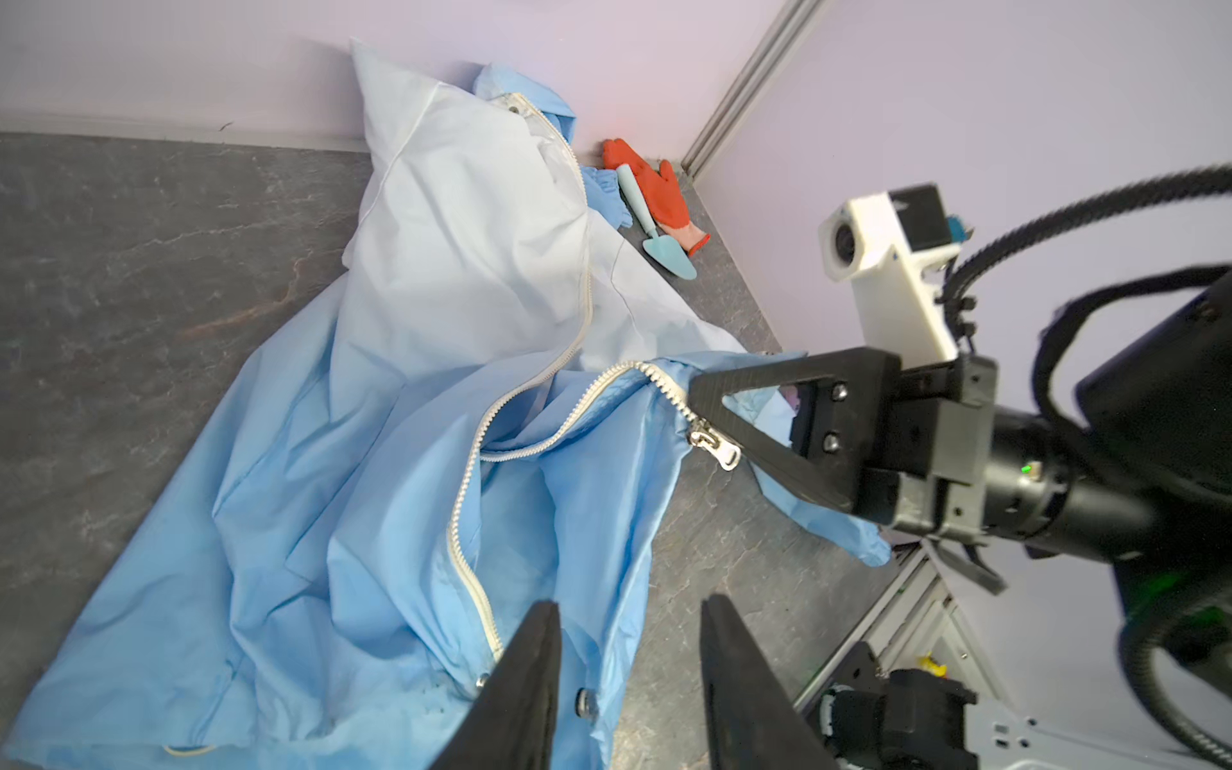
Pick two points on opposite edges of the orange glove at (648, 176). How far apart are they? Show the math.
Physical size ≈ 21.5 cm
Edges: (614, 139), (708, 241)
Size in the image = √((708 − 614)² + (241 − 139)²) = 139 px
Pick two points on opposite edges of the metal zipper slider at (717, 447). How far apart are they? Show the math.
Physical size ≈ 2.6 cm
Edges: (691, 428), (738, 463)
Size in the image = √((738 − 691)² + (463 − 428)²) = 59 px
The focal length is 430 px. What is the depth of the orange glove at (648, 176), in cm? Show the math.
Depth = focal length × physical size / size in the image = 430 × 21.5 / 139 = 66.5 cm
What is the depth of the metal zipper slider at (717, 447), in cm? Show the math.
Depth = focal length × physical size / size in the image = 430 × 2.6 / 59 = 18.9 cm
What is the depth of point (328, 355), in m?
0.37
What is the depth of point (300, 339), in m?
0.36
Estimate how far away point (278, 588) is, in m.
0.30
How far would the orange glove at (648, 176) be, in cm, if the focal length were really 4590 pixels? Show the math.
Depth = focal length × physical size / size in the image = 4590 × 21.5 / 139 = 710.0 cm
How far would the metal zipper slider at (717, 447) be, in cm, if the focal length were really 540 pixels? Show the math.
Depth = focal length × physical size / size in the image = 540 × 2.6 / 59 = 23.8 cm
